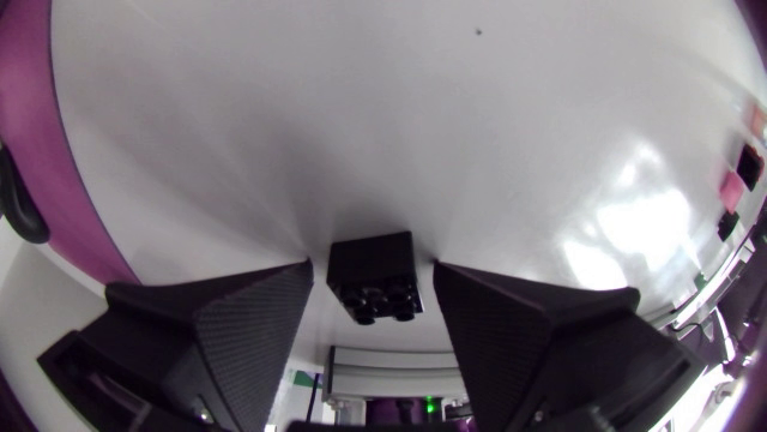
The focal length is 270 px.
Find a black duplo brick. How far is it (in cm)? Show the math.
Position in the image: (374, 275)
Opposite edges: (331, 287), (415, 274)
Apparent span = sqrt((415 - 331)^2 + (287 - 274)^2) = 85 px
Real span ≈ 2.9 cm
Distance = focal length * real span / apparent span = 270 * 2.9 / 85 = 9.2 cm
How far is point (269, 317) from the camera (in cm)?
7.1
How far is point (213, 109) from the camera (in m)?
0.071
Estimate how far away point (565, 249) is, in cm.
11.2
